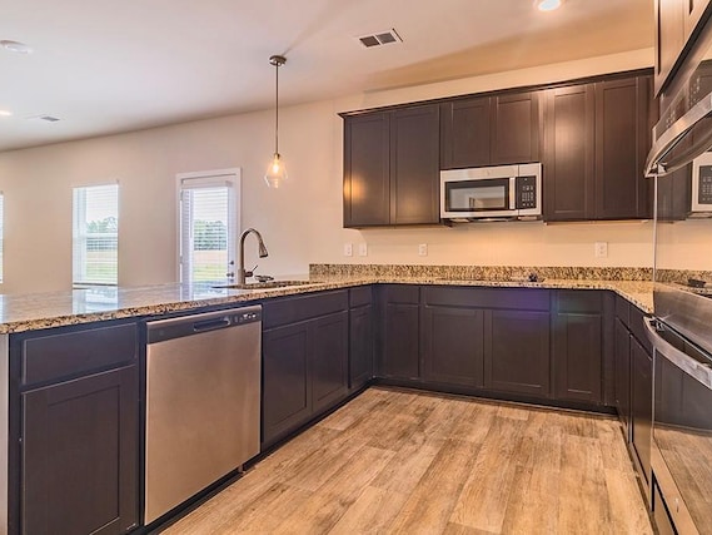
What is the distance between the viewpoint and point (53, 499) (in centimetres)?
146

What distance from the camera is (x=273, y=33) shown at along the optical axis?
3198mm

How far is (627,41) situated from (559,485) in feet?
10.0

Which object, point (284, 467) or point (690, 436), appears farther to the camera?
point (284, 467)

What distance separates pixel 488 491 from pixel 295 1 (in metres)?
2.93

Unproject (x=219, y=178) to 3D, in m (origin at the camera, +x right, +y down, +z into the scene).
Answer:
(-1.51, -0.98, 5.11)

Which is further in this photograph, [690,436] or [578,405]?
[578,405]

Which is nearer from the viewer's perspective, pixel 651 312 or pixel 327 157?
pixel 651 312

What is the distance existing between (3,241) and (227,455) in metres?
6.40

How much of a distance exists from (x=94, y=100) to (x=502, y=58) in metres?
3.86

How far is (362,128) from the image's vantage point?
405 centimetres

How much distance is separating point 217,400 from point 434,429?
1.45 meters

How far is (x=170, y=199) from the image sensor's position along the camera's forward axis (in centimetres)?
540

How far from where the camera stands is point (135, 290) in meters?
2.49

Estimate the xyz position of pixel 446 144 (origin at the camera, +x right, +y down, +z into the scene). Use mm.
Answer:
(743, -1007, 3737)

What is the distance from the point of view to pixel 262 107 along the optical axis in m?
4.77

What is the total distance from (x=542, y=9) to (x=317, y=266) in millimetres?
2853

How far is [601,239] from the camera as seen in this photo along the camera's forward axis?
11.5 feet

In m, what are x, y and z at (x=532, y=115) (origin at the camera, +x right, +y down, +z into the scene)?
(1.35, -1.15, 3.45)

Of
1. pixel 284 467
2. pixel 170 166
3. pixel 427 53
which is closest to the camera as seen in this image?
pixel 284 467

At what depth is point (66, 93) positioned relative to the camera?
173 inches

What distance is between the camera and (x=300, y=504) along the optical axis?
80.2 inches

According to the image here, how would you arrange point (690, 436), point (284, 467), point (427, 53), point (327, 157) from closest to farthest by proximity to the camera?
1. point (690, 436)
2. point (284, 467)
3. point (427, 53)
4. point (327, 157)
